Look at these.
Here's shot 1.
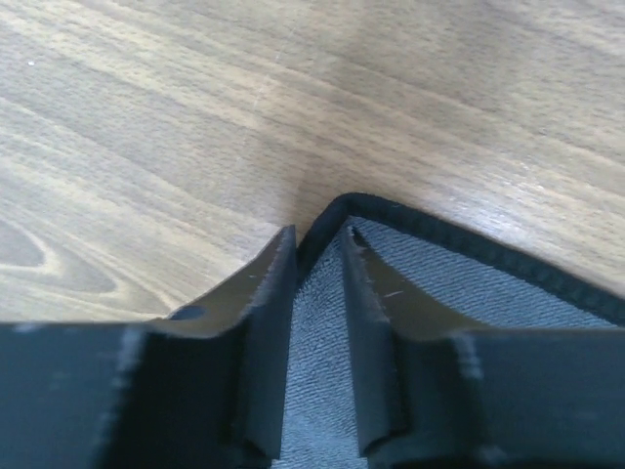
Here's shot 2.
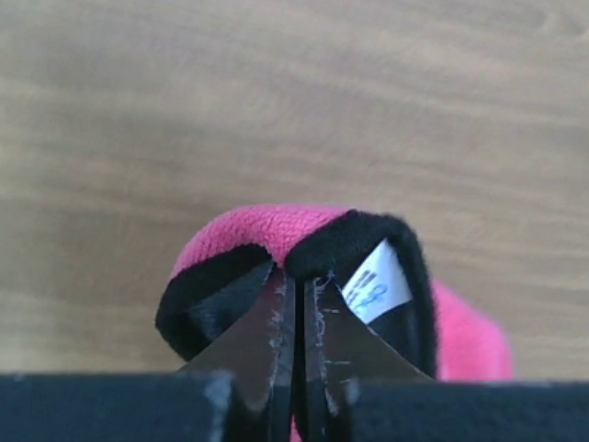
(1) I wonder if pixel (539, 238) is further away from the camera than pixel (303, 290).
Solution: Yes.
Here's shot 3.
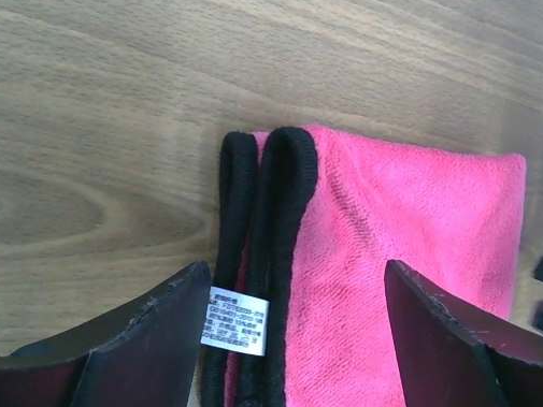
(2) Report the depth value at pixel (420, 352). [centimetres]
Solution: From where the picture was taken, pixel (420, 352) is about 10.6 cm away.
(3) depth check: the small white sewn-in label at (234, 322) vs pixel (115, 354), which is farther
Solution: Seen from the camera, of the small white sewn-in label at (234, 322) and pixel (115, 354) the further one is the small white sewn-in label at (234, 322).
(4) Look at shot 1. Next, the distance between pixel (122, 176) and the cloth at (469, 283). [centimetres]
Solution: The direct distance between pixel (122, 176) and the cloth at (469, 283) works out to 14.9 cm.
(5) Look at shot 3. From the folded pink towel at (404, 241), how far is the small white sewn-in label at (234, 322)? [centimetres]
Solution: The straight-line distance between the folded pink towel at (404, 241) and the small white sewn-in label at (234, 322) is 8.3 cm.
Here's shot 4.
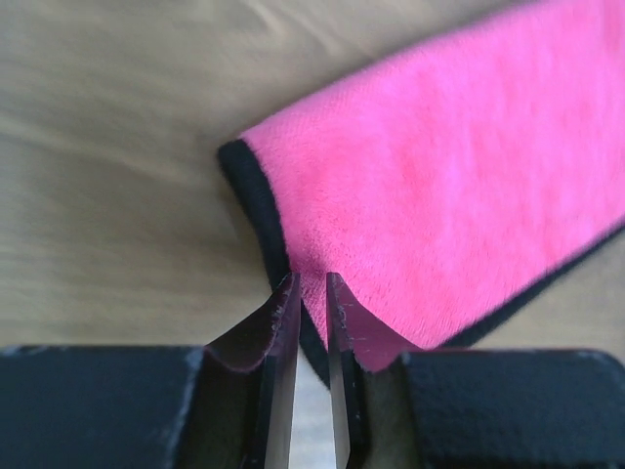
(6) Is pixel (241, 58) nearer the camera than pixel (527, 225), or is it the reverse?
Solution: Between pixel (241, 58) and pixel (527, 225), the lens is nearest to pixel (241, 58).
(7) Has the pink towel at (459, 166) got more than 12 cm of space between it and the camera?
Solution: Yes.
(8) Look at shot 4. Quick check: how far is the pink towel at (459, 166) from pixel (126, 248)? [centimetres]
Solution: A straight line from the pink towel at (459, 166) to pixel (126, 248) would be 14.2 cm long.
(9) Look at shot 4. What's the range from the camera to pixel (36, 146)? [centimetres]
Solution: Looking through the camera, pixel (36, 146) is about 11.5 cm away.
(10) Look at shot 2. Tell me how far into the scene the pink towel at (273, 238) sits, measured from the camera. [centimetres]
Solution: The camera sees the pink towel at (273, 238) at a depth of 13.6 cm.
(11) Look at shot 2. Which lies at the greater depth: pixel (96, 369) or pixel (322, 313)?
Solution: Ranking pixel (96, 369) and pixel (322, 313) by depth, the farther comes out as pixel (96, 369).
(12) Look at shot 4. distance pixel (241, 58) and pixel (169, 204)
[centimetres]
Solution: As the crow flies, pixel (241, 58) to pixel (169, 204) is 5.8 cm.
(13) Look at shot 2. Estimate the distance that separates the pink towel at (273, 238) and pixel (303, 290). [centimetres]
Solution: Going straight from the pink towel at (273, 238) to pixel (303, 290) covers 1.8 cm.
